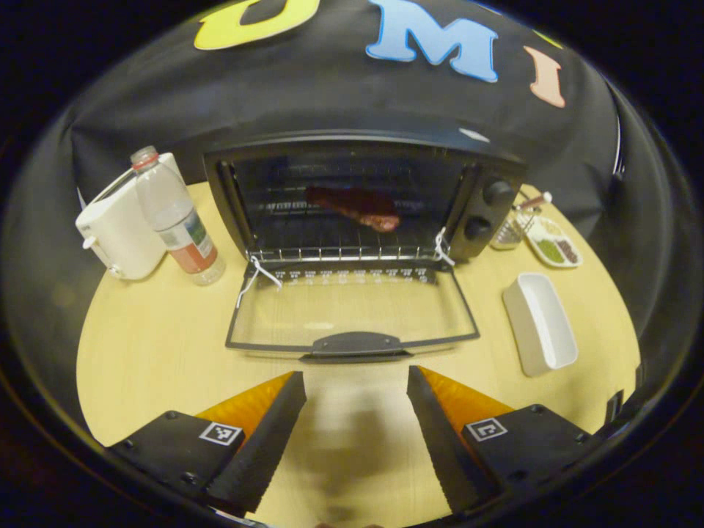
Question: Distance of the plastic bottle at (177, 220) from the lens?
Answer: Approx. 8 in

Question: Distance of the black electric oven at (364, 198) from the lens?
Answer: Approx. 12 in

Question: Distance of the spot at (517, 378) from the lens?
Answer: Approx. 8 in

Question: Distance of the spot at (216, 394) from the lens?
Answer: Approx. 7 in

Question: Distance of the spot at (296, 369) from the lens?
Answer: Approx. 9 in

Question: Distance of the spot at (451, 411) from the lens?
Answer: Approx. 3 in

